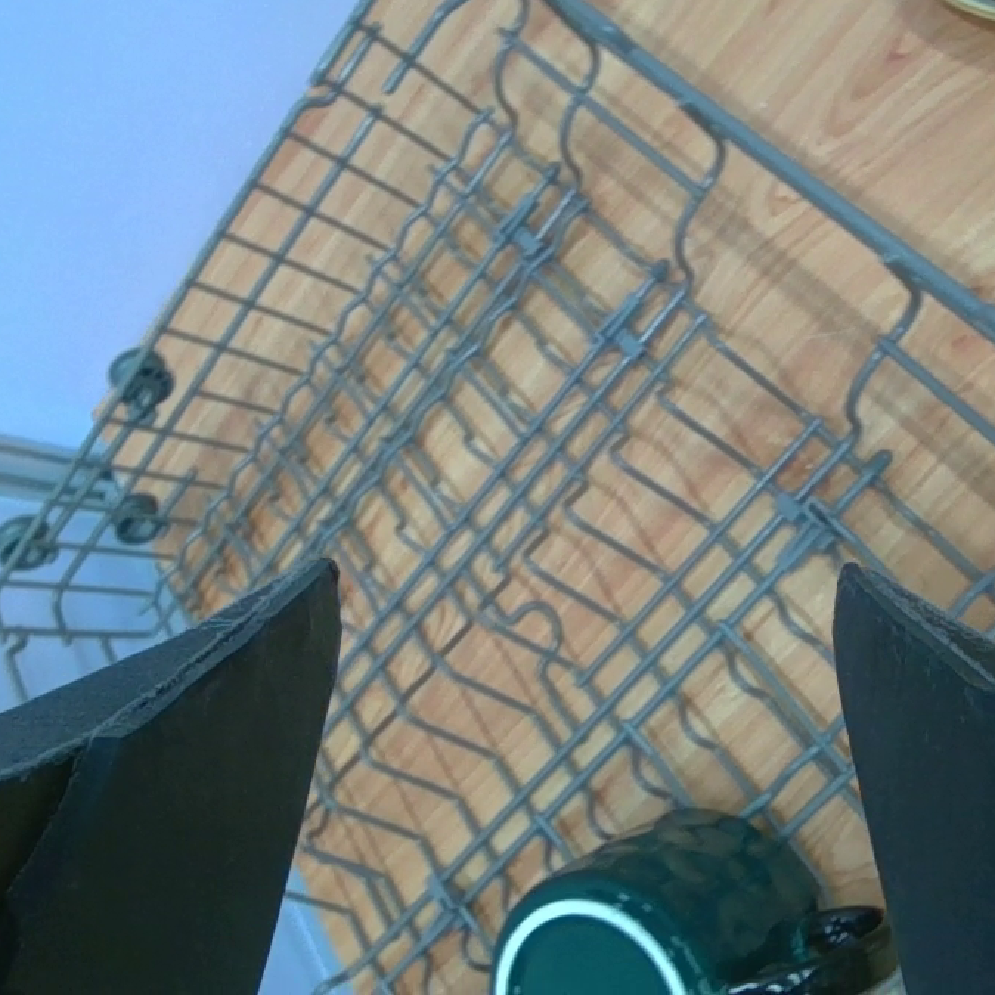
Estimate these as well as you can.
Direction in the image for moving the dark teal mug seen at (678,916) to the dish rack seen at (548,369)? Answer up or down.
up
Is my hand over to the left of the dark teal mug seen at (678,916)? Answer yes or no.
Yes.
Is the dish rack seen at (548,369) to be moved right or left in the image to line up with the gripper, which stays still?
right
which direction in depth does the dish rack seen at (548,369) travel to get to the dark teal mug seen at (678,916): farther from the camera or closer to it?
closer
